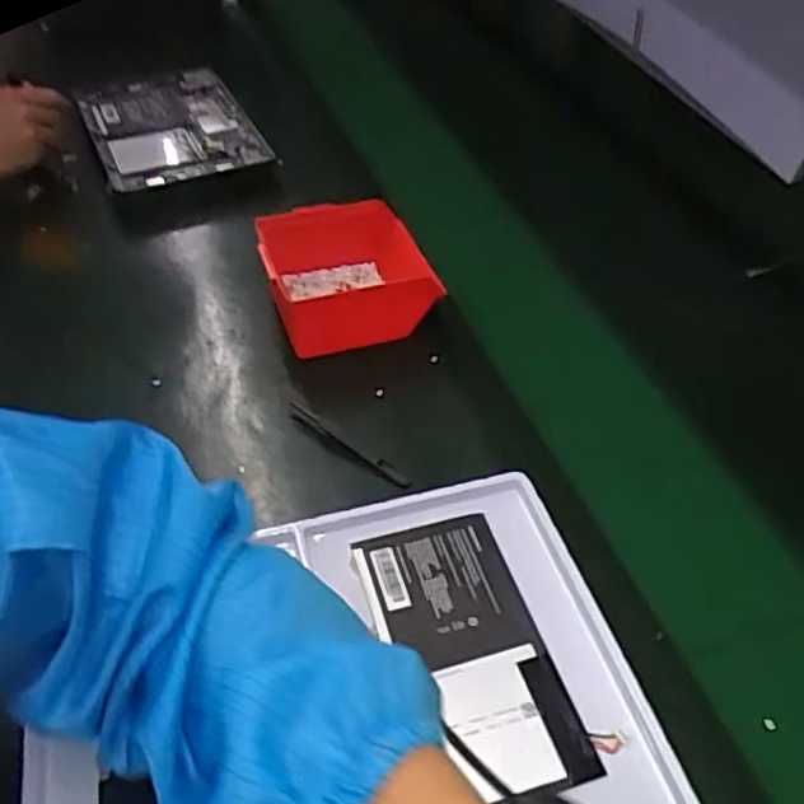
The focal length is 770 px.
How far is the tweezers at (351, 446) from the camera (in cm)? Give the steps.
Opposite edges: (289, 406), (410, 488)
Actual size parallel to the image plane ≈ 10.6 cm
Apparent size = sqrt((410 - 289)^2 + (488 - 406)^2) = 146 px
Depth = focal length * actual size / apparent size = 770 * 10.6 / 146 = 55.9 cm
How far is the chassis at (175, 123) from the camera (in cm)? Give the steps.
Opposite edges: (75, 95), (276, 160)
Actual size parallel to the image plane ≈ 24.0 cm
Apparent size = sqrt((276 - 75)^2 + (160 - 95)^2) = 211 px
Depth = focal length * actual size / apparent size = 770 * 24.0 / 211 = 87.6 cm
